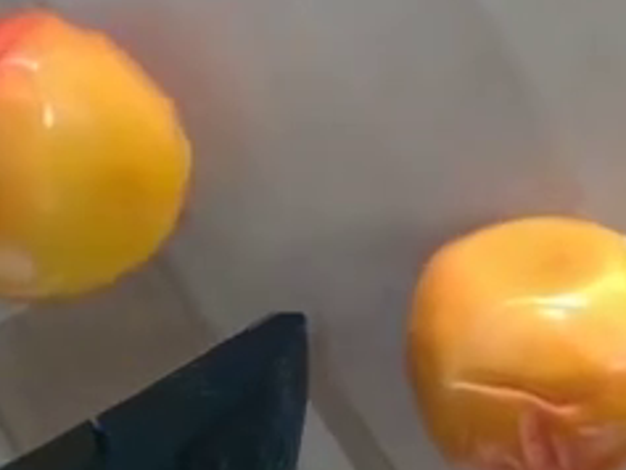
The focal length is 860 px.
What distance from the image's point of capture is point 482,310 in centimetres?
8.8

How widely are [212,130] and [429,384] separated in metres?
0.042

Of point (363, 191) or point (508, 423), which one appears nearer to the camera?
point (508, 423)

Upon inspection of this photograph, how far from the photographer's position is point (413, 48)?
101 millimetres

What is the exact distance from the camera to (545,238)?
9.4 cm

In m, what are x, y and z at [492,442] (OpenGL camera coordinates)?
(0.019, -0.022, -0.089)

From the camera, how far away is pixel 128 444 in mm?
74

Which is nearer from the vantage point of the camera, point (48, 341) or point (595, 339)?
point (595, 339)

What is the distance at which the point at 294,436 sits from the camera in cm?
10.2

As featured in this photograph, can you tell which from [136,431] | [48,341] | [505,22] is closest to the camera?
[136,431]

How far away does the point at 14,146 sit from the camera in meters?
0.089

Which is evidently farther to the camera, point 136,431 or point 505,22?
point 505,22

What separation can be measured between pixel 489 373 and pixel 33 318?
67 mm

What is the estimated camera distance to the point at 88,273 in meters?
0.098

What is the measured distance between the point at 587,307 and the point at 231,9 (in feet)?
0.179

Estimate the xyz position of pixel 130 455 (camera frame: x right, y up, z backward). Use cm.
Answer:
(-1.4, -1.7, -7.2)

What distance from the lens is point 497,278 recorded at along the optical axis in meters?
0.090

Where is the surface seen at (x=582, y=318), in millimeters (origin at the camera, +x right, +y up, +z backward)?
(28, -9, -85)

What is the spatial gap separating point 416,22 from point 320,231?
2.9 centimetres

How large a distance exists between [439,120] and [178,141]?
0.100ft

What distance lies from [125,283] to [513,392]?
5.7cm

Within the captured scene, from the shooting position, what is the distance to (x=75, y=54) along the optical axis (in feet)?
0.300

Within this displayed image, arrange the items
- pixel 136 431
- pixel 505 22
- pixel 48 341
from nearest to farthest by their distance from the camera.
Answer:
pixel 136 431 < pixel 505 22 < pixel 48 341
